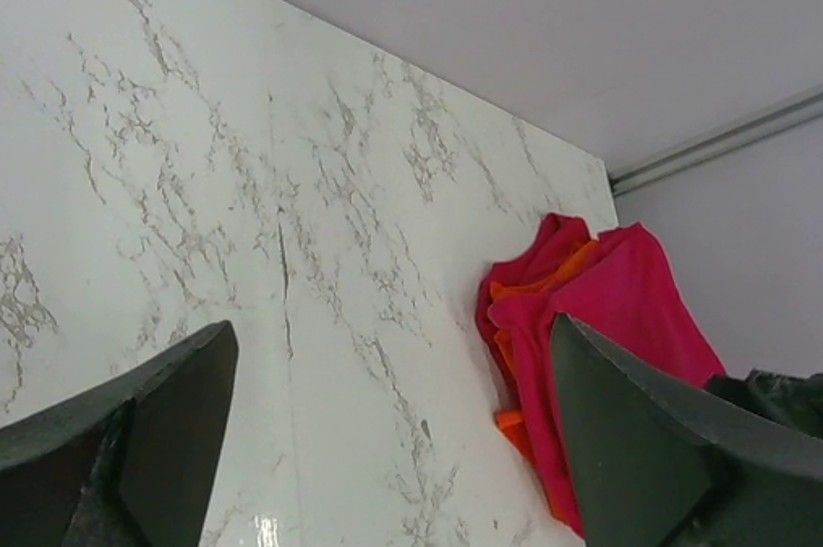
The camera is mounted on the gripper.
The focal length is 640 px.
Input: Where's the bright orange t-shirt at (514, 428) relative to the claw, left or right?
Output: Right
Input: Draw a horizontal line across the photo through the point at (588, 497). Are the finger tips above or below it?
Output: Above
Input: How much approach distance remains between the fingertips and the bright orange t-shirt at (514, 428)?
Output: 136 mm
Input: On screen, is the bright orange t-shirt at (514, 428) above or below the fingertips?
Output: Below
